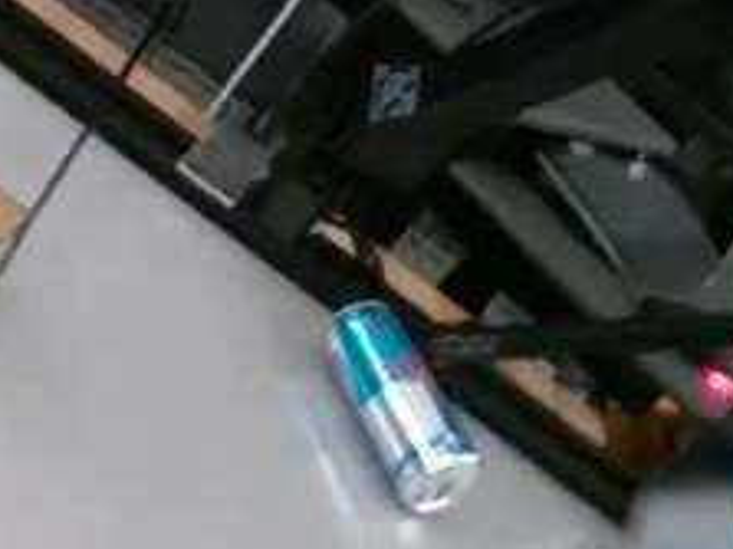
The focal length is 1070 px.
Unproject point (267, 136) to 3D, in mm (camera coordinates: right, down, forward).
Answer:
(-83, -112, 876)

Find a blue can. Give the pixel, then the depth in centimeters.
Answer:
[405,402], 64.6 centimeters

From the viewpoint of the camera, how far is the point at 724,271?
1.361m

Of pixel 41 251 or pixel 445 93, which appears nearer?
pixel 41 251

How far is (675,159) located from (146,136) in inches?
39.63

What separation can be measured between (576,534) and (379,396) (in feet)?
0.687

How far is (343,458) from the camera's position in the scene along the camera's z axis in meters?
0.633

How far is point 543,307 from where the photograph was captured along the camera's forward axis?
1.043 m

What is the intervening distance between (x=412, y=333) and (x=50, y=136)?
294 millimetres

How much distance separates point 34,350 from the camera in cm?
51.7

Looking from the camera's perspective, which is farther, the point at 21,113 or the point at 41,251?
the point at 21,113

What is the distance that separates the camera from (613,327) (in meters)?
0.759

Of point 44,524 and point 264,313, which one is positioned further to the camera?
point 264,313

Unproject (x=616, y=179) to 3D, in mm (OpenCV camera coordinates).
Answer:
(288, -109, 1287)

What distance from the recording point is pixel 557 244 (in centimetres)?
107.9

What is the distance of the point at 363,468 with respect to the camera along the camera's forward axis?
638mm

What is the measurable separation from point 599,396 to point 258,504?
517 mm

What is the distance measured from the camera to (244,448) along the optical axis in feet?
1.877
